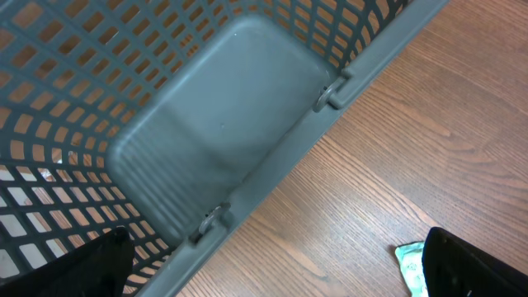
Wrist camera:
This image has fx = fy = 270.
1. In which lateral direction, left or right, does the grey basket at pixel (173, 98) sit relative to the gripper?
left
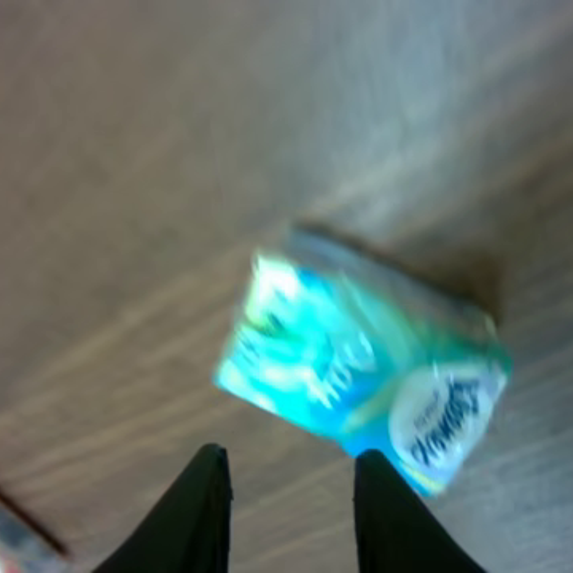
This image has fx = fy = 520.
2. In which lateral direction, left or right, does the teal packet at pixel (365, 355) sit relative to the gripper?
right
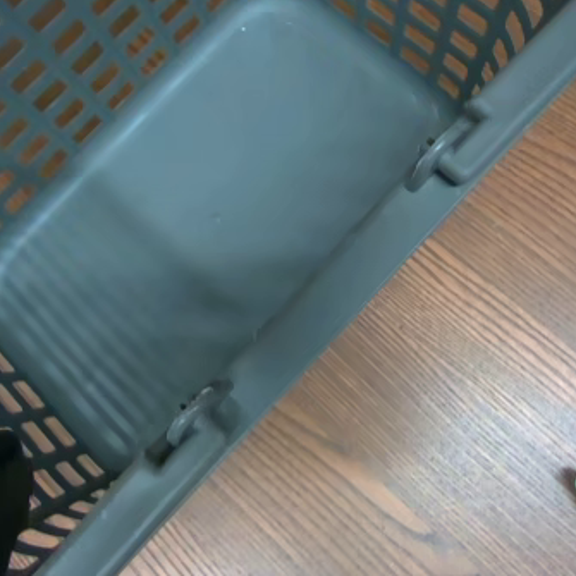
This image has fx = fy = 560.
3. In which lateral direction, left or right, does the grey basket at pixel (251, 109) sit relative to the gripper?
left
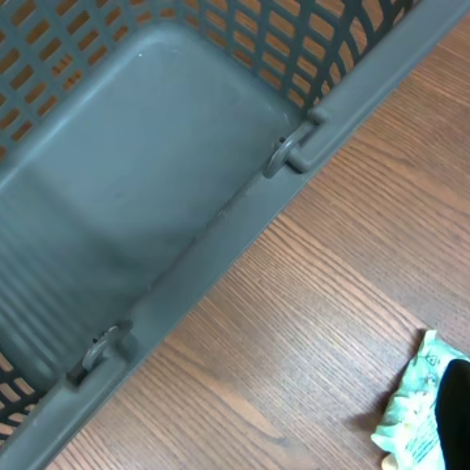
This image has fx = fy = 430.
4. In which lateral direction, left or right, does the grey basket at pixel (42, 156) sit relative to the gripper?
left
